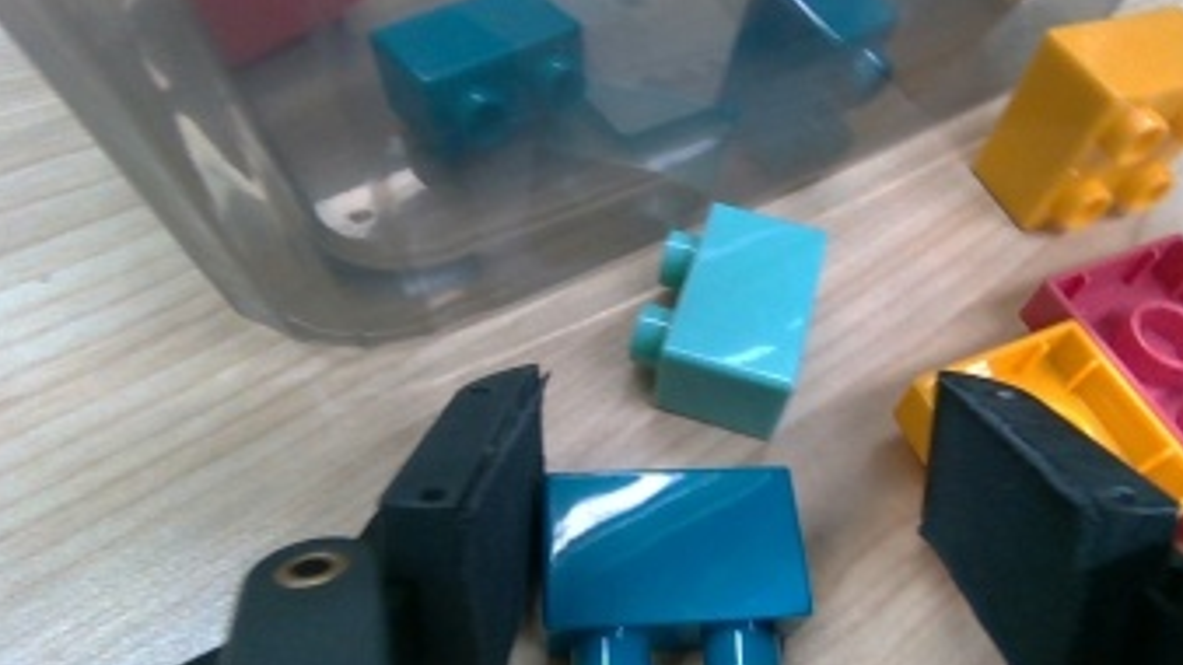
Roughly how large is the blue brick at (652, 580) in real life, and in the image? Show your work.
Real size ≈ 3.0 cm
Edge pixels: (546, 584), (805, 575)
Apparent size = √((805 - 546)² + (584 - 575)²) = 259 px
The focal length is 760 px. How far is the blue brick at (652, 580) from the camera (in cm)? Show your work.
Depth = focal length × real size / apparent size = 760 × 3.0 / 259 = 8.8 cm
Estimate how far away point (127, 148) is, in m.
0.080
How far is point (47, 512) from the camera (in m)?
0.101
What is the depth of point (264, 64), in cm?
7.0
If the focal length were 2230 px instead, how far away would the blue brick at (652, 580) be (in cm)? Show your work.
Depth = focal length × real size / apparent size = 2230 × 3.0 / 259 = 25.8 cm
